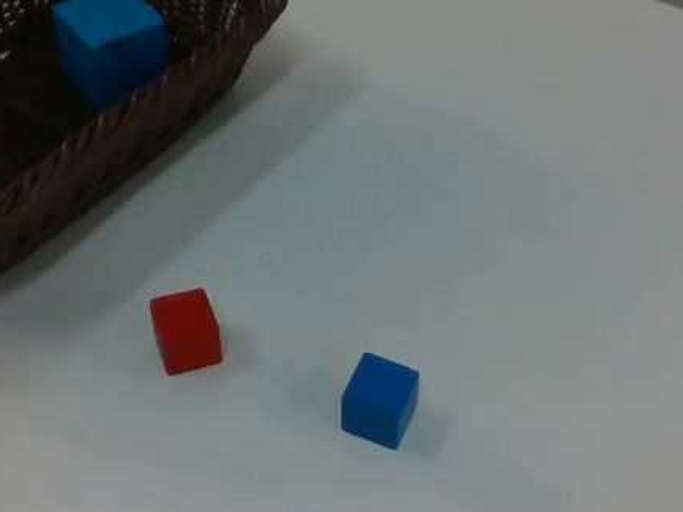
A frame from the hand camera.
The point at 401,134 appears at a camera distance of 61.6 cm.
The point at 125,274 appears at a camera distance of 52.3 cm.
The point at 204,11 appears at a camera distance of 64.9 cm.
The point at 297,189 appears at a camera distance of 57.6 cm.
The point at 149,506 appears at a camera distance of 42.3 cm.
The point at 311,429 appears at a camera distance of 45.5 cm.
